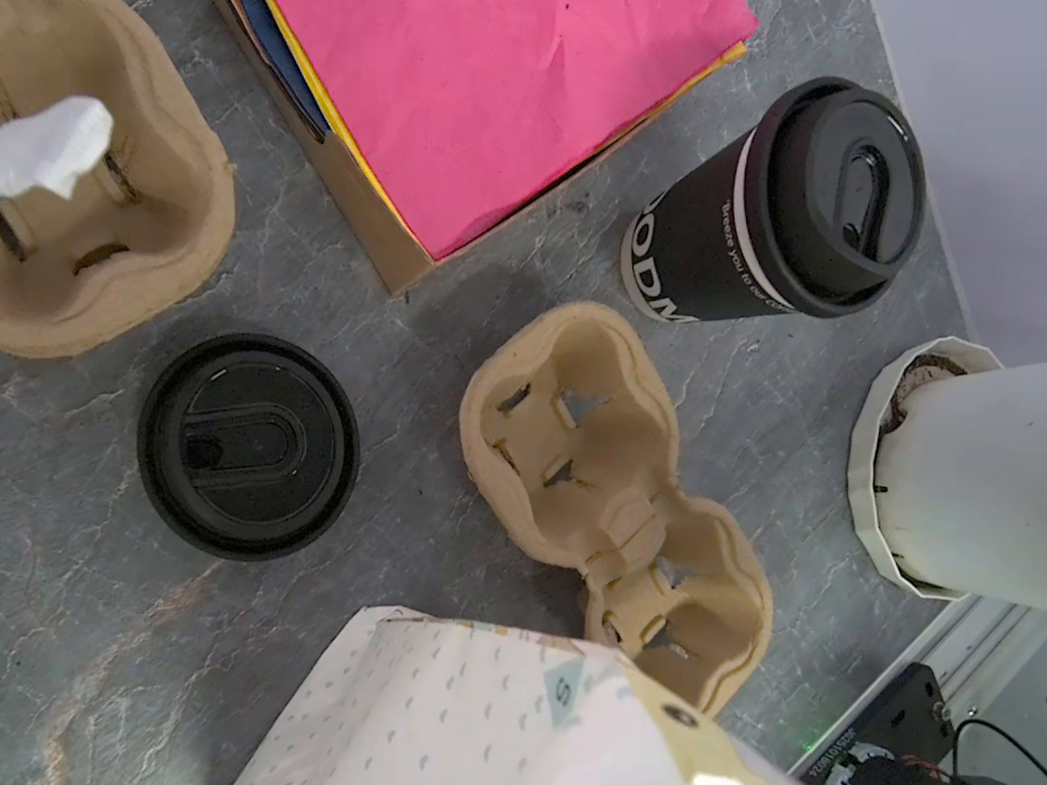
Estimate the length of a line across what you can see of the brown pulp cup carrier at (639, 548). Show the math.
True size ≈ 18.9 cm
Edges: (513, 338), (729, 698)
Apparent size = √((729 - 513)² + (698 - 338)²) = 420 px
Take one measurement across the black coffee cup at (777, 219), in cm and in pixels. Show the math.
True size ≈ 8.4 cm
Edges: (721, 150), (852, 312)
Apparent size = √((852 - 721)² + (312 - 150)²) = 208 px
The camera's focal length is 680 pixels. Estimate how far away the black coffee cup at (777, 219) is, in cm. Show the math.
Depth = focal length · true size / apparent size = 680 · 8.4 / 208 = 27.5 cm
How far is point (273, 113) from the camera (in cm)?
29.9
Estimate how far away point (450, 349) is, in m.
0.34
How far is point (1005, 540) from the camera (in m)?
0.36
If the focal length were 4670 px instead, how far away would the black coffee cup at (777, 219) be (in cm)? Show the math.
Depth = focal length · true size / apparent size = 4670 · 8.4 / 208 = 188.6 cm
